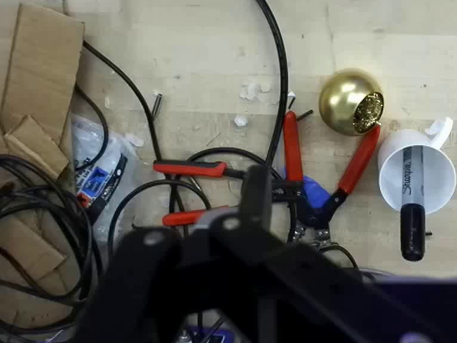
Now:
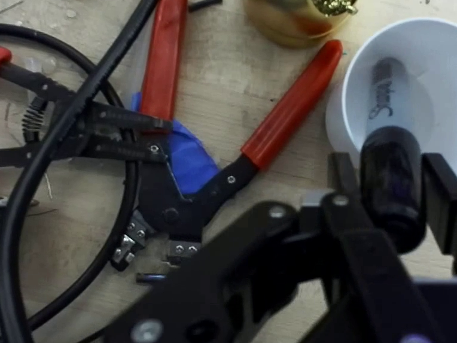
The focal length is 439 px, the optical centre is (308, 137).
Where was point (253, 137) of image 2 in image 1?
[343, 179]
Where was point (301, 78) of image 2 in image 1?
[361, 146]
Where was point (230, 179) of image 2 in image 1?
[336, 199]
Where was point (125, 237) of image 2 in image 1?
[295, 231]
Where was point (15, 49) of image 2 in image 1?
[224, 158]
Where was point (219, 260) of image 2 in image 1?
on the gripper
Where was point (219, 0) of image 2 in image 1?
[311, 111]
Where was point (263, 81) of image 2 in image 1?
[342, 148]
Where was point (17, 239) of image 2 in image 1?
hidden
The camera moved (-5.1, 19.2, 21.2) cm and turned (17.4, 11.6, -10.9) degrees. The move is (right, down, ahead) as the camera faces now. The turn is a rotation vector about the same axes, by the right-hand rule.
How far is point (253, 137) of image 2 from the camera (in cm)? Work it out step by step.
In image 1: (343, 179)
Lens distortion: small
Corrected for the turn = (343, 179) rotated by (-17.4, -11.6, 10.9) degrees = (230, 320)
Shift in y = 320 − 137 = 183 px
Pixels from centre = 320 − 137 = 183 px
Depth = (focal length × move down − pixels from centre × move ahead) / shift = (439 × 19.2 − 183 × 21.2) / 183 = (8428.8 − 3879.6) / 183 = 4549.2 / 183 = 24.9 cm
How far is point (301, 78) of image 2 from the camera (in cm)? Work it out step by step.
In image 1: (361, 146)
Lens distortion: small
Corrected for the turn = (361, 146) rotated by (-17.4, -11.6, 10.9) degrees = (256, 286)
Shift in y = 286 − 78 = 208 px
Pixels from centre = 286 − 137 = 149 px
Depth = (focal length × move down − pixels from centre × move ahead) / shift = (439 × 19.2 − 149 × 21.2) / 208 = (8428.8 − 3158.8) / 208 = 5270 / 208 = 25.3 cm
